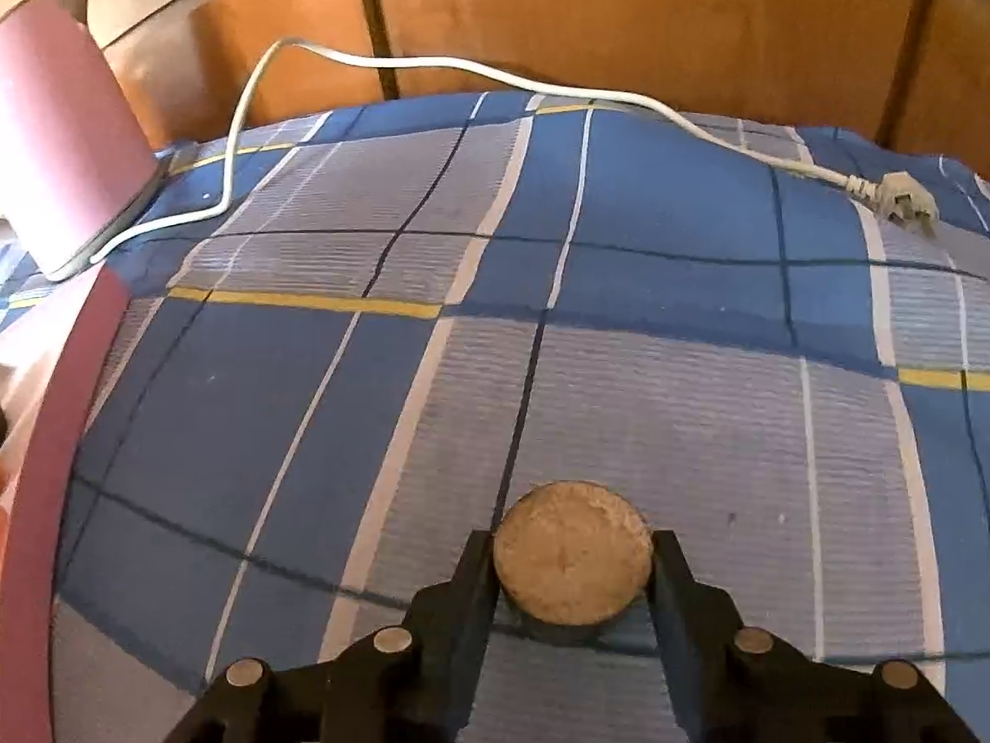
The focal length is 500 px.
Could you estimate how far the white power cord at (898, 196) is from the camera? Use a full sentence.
The camera's distance to the white power cord at (898, 196) comes out to 0.201 metres.

